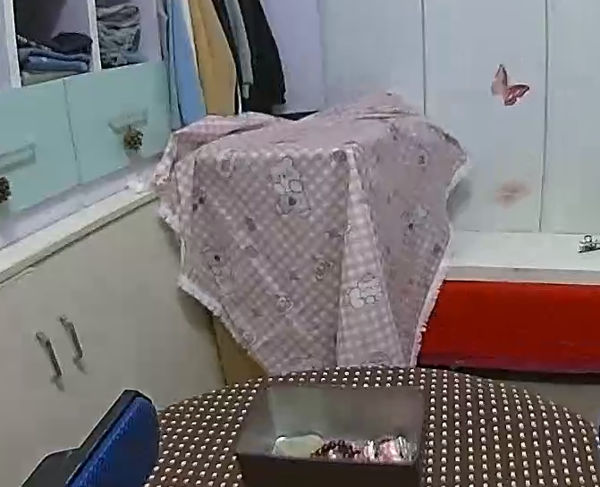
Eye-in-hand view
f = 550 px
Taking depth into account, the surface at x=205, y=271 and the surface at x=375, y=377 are 0.82 meters apart.
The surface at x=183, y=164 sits 1.27 meters from the camera.
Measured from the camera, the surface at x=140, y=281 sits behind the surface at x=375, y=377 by 0.62 meters.
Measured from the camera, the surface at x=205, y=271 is 1.34 meters away.
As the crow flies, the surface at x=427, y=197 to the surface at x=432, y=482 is 1.15 meters.
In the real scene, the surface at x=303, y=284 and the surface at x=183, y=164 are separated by 0.40 meters, point to point.
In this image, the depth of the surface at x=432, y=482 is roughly 0.42 meters.
